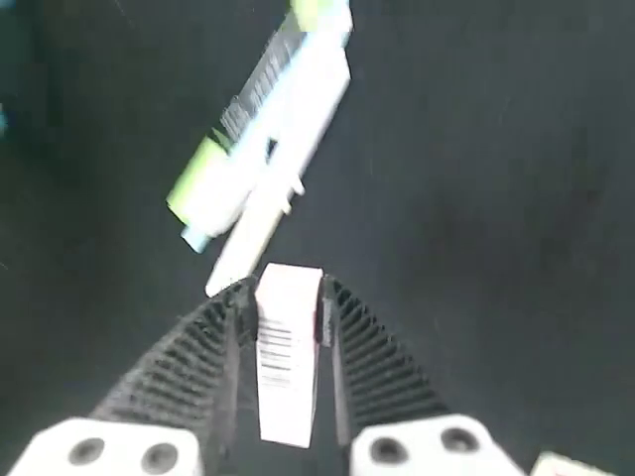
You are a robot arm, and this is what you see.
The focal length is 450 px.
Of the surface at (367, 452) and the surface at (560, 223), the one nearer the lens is the surface at (367, 452).
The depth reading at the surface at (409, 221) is 25.3 centimeters.
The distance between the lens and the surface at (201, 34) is 23.5 centimeters.
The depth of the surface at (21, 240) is 23.5 centimeters.
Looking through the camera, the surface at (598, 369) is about 26.8 centimeters away.
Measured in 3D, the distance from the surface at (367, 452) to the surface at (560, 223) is 23.2 centimeters.
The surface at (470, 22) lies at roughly 24.7 centimeters from the camera.
